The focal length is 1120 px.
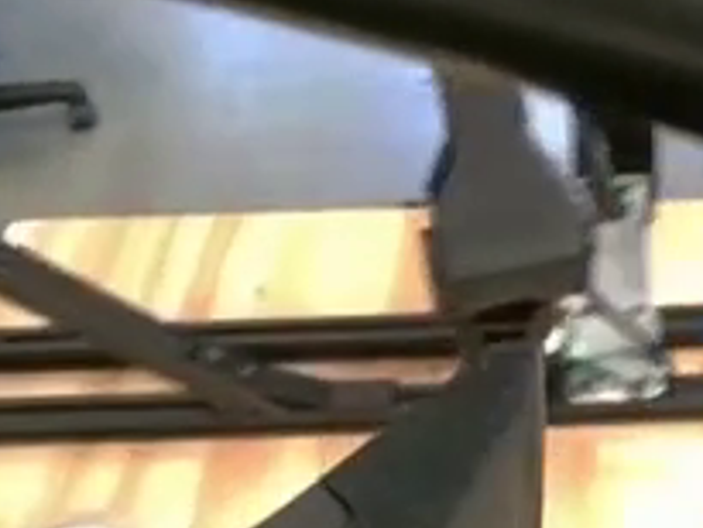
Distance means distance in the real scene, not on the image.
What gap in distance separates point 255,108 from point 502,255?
5.577ft

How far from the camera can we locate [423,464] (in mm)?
79

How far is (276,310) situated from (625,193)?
0.24m

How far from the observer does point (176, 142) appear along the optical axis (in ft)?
7.03

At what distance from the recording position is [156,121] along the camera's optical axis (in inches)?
86.53

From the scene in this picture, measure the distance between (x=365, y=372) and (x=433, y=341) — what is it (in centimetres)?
4.3

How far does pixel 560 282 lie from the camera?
1.808 feet

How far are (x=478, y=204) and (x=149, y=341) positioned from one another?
0.20 m

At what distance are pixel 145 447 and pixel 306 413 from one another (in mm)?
95

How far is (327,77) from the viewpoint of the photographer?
2246mm

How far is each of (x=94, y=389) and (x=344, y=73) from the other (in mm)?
1612

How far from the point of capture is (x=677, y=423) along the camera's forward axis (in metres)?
0.61

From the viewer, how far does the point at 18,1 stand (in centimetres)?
260.0

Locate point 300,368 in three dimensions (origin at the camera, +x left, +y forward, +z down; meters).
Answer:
(0.026, 0.677, 0.060)

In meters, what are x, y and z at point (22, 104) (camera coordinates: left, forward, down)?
(0.580, 2.202, -0.296)

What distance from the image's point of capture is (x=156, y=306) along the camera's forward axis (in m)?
0.75

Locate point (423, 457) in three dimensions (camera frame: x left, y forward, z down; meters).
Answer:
(-0.005, 0.080, 0.014)

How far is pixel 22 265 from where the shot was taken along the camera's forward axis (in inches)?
24.09
